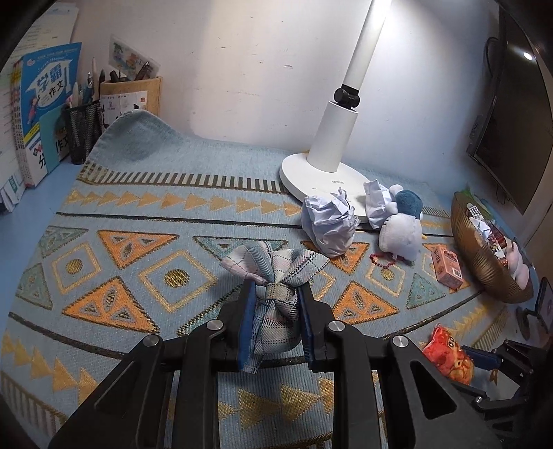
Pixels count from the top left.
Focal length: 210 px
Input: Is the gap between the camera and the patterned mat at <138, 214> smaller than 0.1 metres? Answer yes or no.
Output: No.
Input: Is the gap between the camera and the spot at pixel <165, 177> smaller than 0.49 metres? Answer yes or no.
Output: Yes.
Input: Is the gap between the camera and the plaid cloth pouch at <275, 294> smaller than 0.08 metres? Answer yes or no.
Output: No.
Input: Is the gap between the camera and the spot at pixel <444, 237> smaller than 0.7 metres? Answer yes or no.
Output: Yes.
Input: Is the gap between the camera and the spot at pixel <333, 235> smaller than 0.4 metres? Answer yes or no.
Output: Yes.
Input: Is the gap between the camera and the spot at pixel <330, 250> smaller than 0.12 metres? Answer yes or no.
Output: No.
